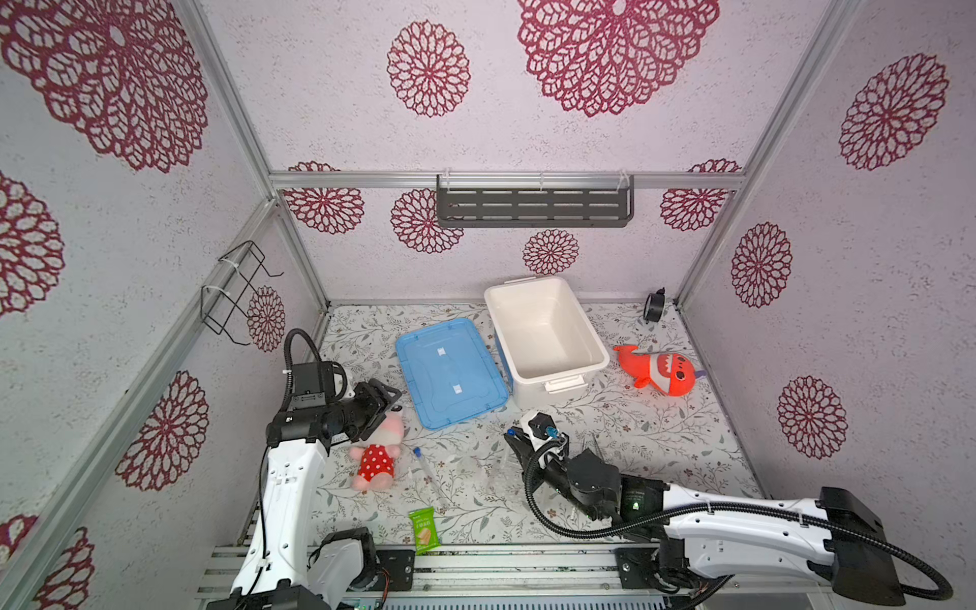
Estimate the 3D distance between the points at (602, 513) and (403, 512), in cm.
44.6
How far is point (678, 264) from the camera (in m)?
1.182
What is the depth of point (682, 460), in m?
0.906
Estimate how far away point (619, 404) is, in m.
1.005
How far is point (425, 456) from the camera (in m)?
0.909
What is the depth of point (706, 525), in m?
0.498
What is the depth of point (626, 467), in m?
0.895
